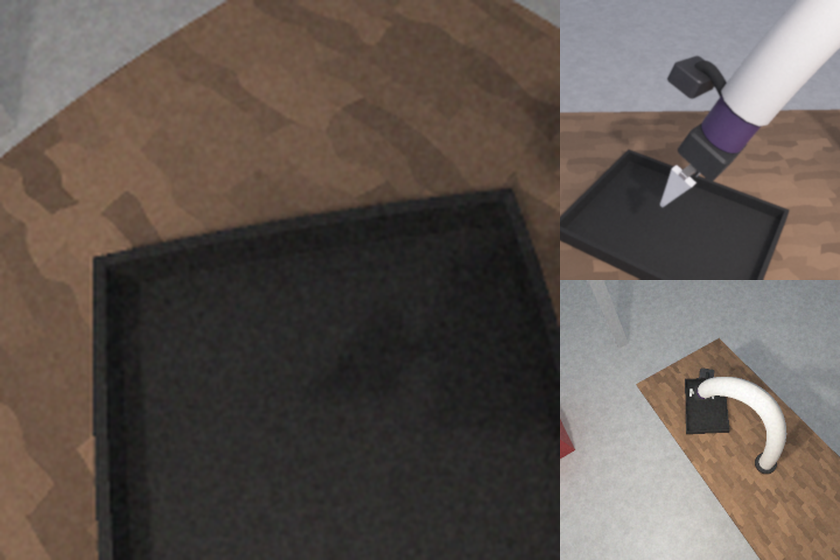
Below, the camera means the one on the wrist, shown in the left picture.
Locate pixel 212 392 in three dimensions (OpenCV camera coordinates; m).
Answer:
(-0.029, 0.049, 0.256)

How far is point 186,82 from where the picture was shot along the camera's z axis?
13.95 inches

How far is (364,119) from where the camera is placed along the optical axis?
12.70 inches

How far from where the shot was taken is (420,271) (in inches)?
10.70

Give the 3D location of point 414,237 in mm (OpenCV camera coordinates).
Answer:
(64, -21, 280)

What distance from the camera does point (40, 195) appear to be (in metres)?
0.329

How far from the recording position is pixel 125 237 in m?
0.305

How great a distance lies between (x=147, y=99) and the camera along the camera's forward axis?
1.156ft

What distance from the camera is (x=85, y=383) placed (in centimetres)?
26.9

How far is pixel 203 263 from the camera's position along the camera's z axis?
28.0 cm

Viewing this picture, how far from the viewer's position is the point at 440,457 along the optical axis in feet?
0.760
